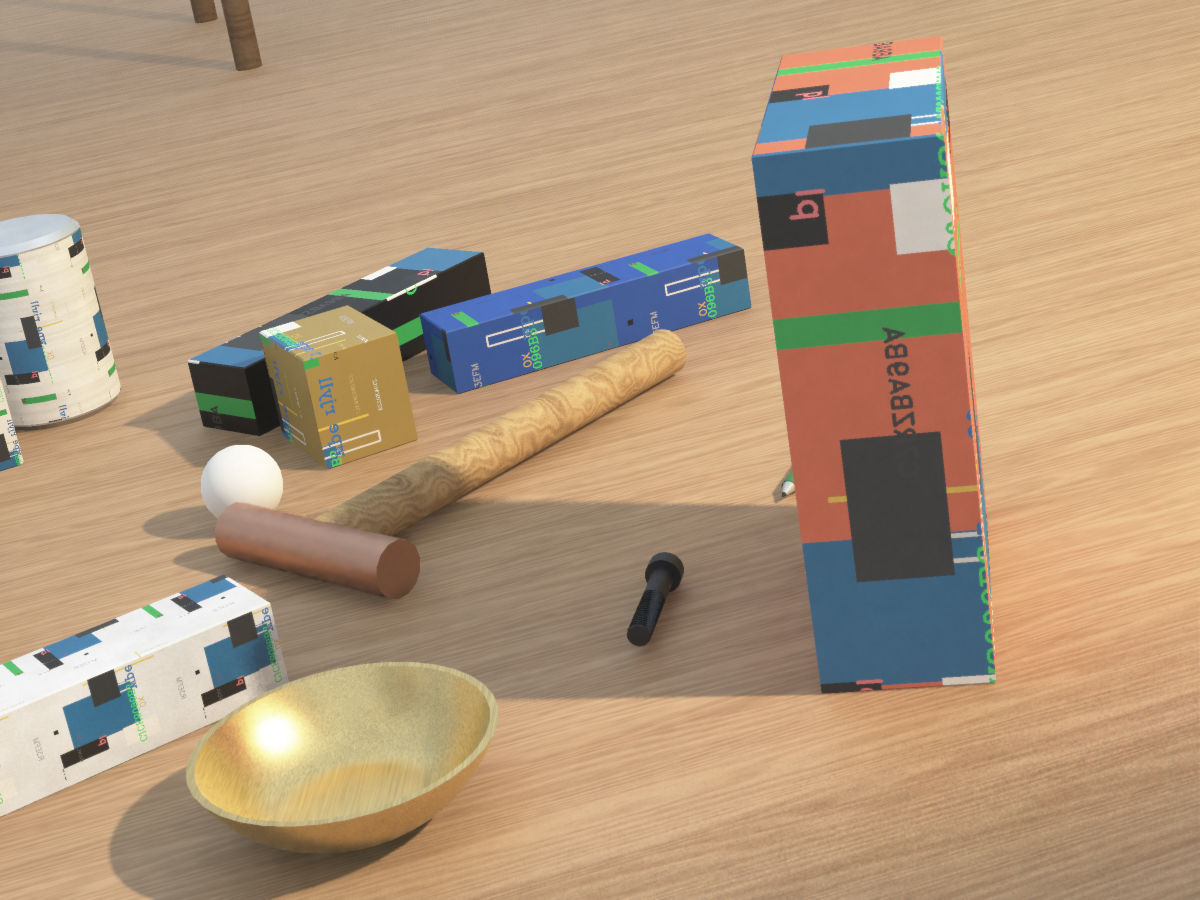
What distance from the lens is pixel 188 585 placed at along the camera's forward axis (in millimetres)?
970

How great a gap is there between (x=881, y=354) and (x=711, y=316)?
1.574 ft

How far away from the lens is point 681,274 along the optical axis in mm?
1189

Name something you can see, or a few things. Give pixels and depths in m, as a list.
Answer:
- hammer [436, 481]: 0.990 m
- ball [241, 479]: 1.002 m

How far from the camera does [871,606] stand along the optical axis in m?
0.766

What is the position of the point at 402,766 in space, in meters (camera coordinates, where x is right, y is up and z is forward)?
(-0.073, -0.117, 0.774)

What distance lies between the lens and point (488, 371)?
1.158 metres

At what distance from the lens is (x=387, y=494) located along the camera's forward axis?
97.3 cm

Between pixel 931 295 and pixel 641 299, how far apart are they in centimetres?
47.6

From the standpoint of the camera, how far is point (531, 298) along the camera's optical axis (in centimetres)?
117.3

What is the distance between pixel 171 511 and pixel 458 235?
45.5cm

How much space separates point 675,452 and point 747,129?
64.0 centimetres

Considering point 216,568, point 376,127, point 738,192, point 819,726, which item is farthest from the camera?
point 376,127

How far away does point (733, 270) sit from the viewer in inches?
47.30

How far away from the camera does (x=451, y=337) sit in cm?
114.3

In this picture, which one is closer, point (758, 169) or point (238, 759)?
point (758, 169)

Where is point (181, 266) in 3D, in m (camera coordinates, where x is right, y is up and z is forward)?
(-0.300, 0.131, 1.497)

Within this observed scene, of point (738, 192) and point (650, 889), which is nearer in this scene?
point (650, 889)
